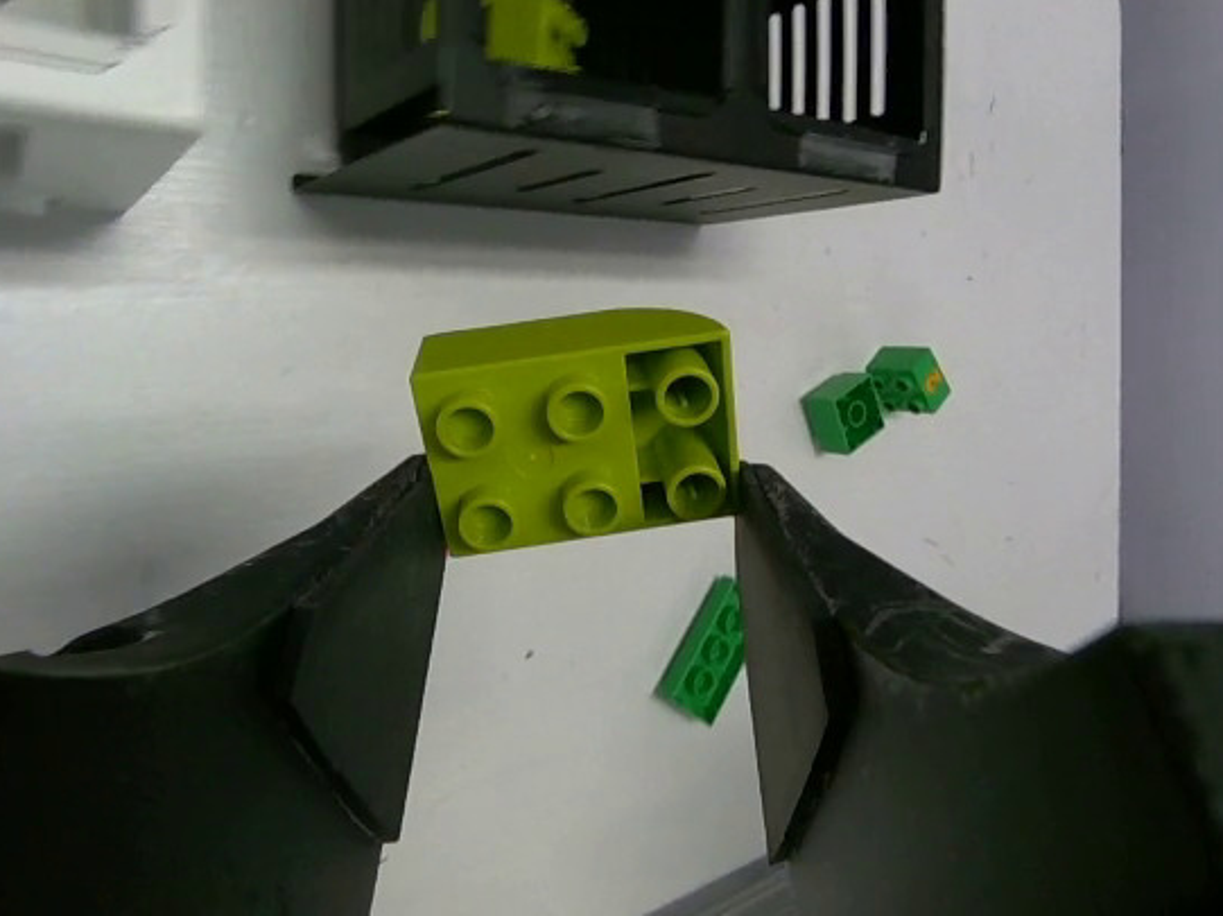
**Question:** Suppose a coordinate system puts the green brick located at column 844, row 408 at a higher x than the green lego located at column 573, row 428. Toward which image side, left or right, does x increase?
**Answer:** Right

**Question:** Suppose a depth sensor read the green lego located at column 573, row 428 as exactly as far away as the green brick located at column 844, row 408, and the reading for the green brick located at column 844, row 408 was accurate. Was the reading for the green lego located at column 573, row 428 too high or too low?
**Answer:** Too high

